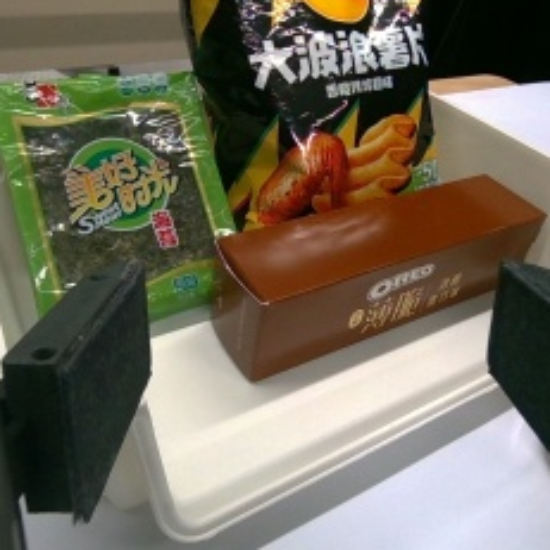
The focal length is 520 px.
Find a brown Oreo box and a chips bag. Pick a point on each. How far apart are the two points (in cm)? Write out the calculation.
Brown Oreo box: pixel (334, 275), depth ≈ 23.0 cm
Chips bag: pixel (305, 44), depth ≈ 25.3 cm
Gap across the image ≈ 11.4 cm
Depth gap = 25.3 - 23.0 = 2.3 cm
Distance = √(gap across the image² + depth gap²) = √(11.4² + 2.3²) = 11.6 cm
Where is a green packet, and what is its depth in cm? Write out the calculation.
Pixel: (103, 139)
Edge pixels: (16, 216), (215, 166)
Size in the image = √((215 - 16)² + (216 - 166)²) = 205 px
True size ≈ 10.2 cm
Distance from the camera = focal length · true size / size in the image = 520 · 10.2 / 205 = 25.9 cm
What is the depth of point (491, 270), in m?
0.297
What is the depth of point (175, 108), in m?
0.279
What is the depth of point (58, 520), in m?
0.188
